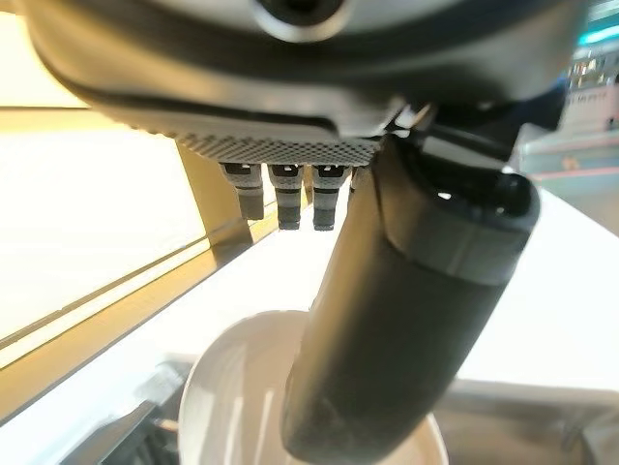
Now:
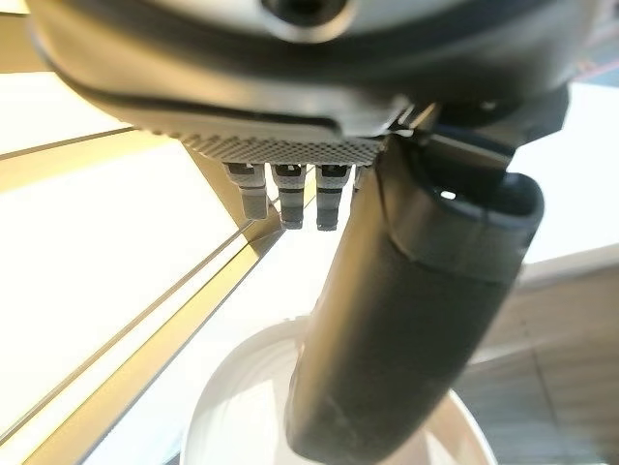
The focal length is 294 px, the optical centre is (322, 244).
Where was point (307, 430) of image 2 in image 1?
on the gripper
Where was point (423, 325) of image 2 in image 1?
on the gripper
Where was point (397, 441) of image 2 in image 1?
on the gripper
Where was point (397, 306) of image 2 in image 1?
on the gripper
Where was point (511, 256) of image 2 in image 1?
on the gripper
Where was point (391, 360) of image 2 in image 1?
on the gripper
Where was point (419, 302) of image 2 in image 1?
on the gripper
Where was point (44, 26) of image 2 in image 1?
on the gripper
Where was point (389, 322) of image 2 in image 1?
on the gripper
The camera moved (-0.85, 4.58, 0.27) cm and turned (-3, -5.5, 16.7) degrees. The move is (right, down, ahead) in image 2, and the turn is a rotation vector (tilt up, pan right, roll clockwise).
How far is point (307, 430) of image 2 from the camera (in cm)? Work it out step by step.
In image 1: it moves with the camera, so can't triangulate
Depth ≈ 9.7 cm
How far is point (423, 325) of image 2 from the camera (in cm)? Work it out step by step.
In image 1: it moves with the camera, so can't triangulate
Depth ≈ 6.4 cm
